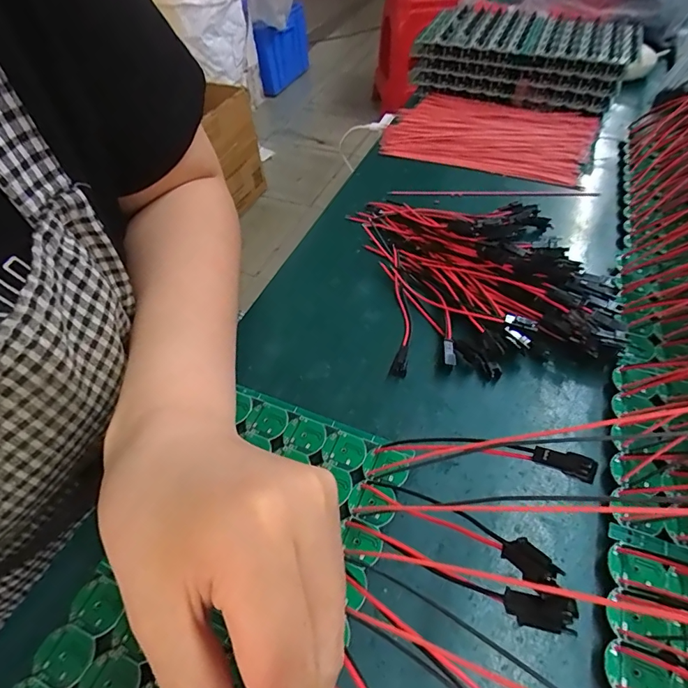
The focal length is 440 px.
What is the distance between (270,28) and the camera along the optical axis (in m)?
1.79

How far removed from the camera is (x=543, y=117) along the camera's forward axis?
423mm

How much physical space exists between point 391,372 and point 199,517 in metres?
0.16

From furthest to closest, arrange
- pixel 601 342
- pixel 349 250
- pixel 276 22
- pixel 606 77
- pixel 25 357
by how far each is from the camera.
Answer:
1. pixel 276 22
2. pixel 606 77
3. pixel 349 250
4. pixel 601 342
5. pixel 25 357

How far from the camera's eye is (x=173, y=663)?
12.2cm

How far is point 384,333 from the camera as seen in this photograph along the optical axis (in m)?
0.28

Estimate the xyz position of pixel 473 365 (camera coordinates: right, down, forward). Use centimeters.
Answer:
(7.6, 1.3, 25.6)

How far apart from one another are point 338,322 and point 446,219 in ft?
0.37

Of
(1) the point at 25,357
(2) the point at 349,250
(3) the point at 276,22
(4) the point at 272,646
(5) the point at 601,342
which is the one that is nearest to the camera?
(4) the point at 272,646

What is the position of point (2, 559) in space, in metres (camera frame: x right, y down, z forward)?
(-0.193, 0.121, 0.246)

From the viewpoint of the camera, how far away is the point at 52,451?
17.4 cm

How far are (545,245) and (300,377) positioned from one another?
18.8 cm

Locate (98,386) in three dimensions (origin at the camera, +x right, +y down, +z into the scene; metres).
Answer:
(-0.104, 0.018, 0.185)

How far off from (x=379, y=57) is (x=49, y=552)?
2.07 m

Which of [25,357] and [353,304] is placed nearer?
[25,357]

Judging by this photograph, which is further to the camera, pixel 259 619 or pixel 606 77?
pixel 606 77

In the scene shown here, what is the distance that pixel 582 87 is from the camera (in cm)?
42.4

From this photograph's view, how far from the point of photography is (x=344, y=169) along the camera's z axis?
1631mm

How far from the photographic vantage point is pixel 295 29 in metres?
2.03

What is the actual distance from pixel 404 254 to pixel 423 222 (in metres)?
0.03

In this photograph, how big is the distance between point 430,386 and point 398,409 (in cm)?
2.6

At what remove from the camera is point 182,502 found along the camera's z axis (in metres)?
0.12

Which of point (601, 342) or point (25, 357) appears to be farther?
point (601, 342)
